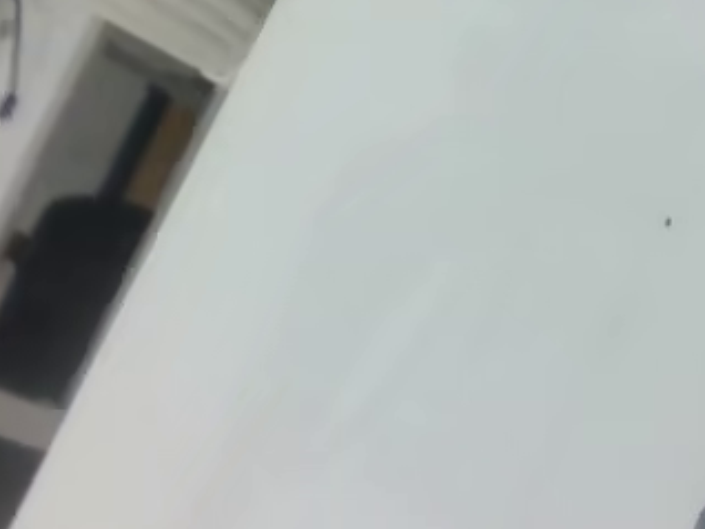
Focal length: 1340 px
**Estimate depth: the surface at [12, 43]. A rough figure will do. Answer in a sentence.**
From where the picture was taken, the surface at [12, 43] is about 1892mm away.

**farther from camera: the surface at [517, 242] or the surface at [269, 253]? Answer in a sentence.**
Comparing the surface at [517, 242] with the surface at [269, 253], the object at greater depth is the surface at [269, 253].

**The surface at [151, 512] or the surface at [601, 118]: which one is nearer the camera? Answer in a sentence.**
Weighing the surface at [151, 512] against the surface at [601, 118] for camera distance, the nearer is the surface at [601, 118].

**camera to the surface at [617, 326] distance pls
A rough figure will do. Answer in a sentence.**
The picture puts the surface at [617, 326] at a depth of 432mm.

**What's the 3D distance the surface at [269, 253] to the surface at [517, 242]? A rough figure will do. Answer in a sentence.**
The surface at [269, 253] and the surface at [517, 242] sit about 186mm from each other.

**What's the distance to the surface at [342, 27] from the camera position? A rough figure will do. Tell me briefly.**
The surface at [342, 27] sits 685mm from the camera.

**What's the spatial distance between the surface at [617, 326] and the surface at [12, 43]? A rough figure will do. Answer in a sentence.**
A straight line from the surface at [617, 326] to the surface at [12, 43] would be 1595mm long.

